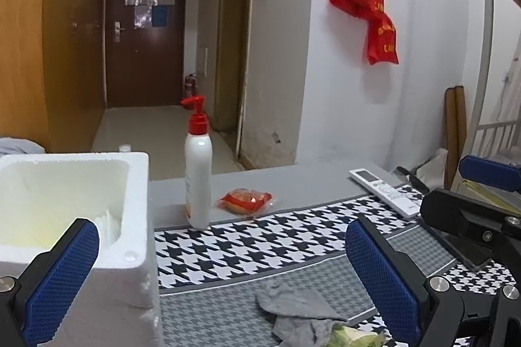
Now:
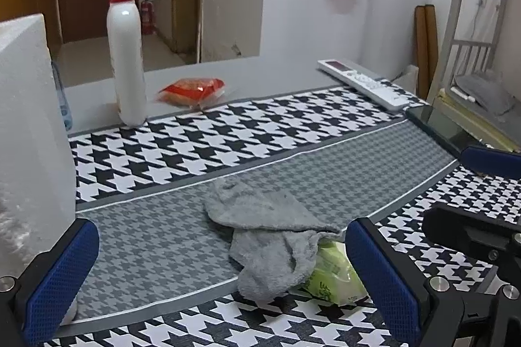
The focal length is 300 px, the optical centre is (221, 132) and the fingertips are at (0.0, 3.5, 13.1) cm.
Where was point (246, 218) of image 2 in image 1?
[287, 309]
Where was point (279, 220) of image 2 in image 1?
[309, 311]
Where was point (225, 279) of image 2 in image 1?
out of view
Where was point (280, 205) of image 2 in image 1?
[310, 301]
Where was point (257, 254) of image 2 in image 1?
[292, 332]
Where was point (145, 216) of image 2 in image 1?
[213, 302]
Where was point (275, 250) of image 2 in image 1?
[304, 330]
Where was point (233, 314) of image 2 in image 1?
out of view
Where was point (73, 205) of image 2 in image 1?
[158, 290]
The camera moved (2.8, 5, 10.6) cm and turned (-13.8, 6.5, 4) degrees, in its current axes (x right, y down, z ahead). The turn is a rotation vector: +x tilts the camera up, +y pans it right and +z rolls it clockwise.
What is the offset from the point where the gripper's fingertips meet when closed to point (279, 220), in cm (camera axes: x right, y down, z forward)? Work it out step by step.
Same point in image 1: (309, 311)
Lens distortion: too large to triangulate
Estimated depth ≈ 20.2 cm
Right of the camera ≈ 4.1 cm
Down from the camera ≈ 6.2 cm
Offset = (right, down, depth) - fingertips = (4.1, 6.2, 20.2) - (0.0, 3.5, 13.1) = (4.1, 2.7, 7.1) cm
Between the fingers? no
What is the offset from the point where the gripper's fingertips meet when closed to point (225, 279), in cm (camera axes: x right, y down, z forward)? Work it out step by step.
Same point in image 1: out of view, so can't triangulate
Estimated depth ≈ 19.2 cm
Right of the camera ≈ 0.3 cm
Down from the camera ≈ 10.3 cm
Offset = (right, down, depth) - fingertips = (0.3, 10.3, 19.2) - (0.0, 3.5, 13.1) = (0.3, 6.8, 6.1) cm
Between the fingers? no
